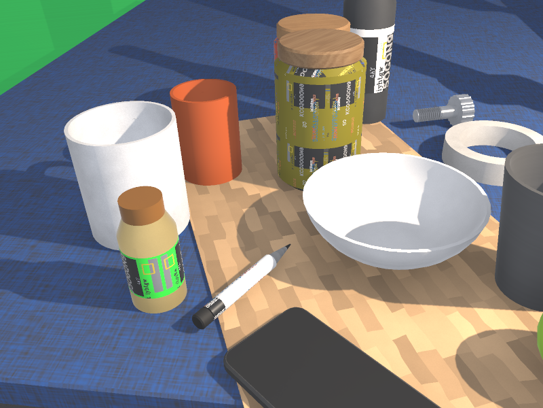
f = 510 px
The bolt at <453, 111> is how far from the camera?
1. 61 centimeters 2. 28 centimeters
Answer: 1. 61 centimeters
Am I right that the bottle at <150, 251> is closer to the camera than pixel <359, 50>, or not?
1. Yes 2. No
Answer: 1. Yes
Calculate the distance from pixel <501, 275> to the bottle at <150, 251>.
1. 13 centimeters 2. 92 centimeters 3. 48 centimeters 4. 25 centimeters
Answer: 4. 25 centimeters
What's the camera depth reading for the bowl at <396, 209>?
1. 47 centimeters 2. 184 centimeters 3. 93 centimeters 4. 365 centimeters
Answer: 1. 47 centimeters
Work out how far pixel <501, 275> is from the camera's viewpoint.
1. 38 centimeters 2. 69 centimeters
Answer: 1. 38 centimeters
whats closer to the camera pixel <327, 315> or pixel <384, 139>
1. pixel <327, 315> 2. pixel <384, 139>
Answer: 1. pixel <327, 315>
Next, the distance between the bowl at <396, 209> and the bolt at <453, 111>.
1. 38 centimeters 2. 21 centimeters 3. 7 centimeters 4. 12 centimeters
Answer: 2. 21 centimeters
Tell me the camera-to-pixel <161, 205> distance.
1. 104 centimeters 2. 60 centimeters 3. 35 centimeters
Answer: 3. 35 centimeters
